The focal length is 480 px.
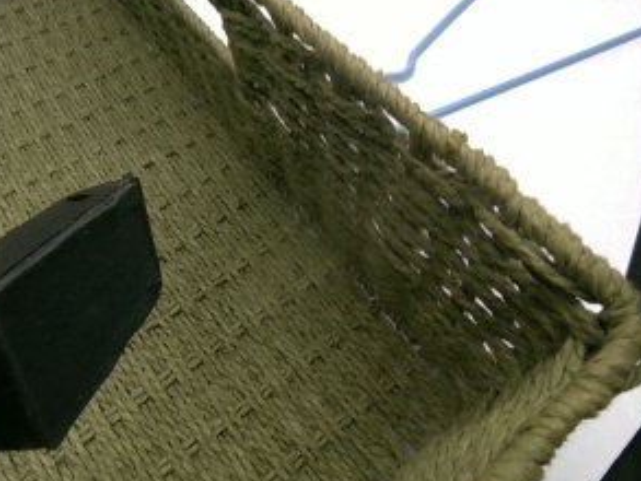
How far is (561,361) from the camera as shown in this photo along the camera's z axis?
3.79 inches

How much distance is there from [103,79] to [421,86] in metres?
0.183

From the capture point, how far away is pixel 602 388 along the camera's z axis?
78mm

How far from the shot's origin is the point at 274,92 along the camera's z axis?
0.164 m

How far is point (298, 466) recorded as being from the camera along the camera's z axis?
17.8cm

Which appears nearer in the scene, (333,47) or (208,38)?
(333,47)

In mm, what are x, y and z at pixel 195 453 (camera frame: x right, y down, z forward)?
(-46, 79, 181)

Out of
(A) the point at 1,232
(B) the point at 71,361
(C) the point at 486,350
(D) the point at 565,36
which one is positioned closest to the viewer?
(B) the point at 71,361

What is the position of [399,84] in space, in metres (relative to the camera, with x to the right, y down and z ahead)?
(0.049, -0.096, 0.287)

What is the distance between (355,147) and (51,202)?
16.7cm

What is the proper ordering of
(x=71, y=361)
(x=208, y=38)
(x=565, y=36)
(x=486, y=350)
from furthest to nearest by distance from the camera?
1. (x=565, y=36)
2. (x=208, y=38)
3. (x=486, y=350)
4. (x=71, y=361)

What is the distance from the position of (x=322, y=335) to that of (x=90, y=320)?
13.9 centimetres

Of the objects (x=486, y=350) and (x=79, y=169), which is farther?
(x=79, y=169)

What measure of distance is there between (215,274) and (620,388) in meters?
0.171

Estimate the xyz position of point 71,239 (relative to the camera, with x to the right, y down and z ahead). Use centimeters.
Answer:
(-3.5, 0.0, 7.0)

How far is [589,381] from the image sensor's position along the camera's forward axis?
7.9cm

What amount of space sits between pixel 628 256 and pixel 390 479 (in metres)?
0.162

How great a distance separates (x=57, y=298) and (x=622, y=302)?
0.094 metres

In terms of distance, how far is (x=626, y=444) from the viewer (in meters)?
0.194

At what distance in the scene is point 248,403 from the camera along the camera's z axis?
0.190 metres

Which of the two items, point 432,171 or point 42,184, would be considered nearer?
point 432,171

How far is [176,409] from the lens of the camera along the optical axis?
189mm

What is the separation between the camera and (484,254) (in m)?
0.113
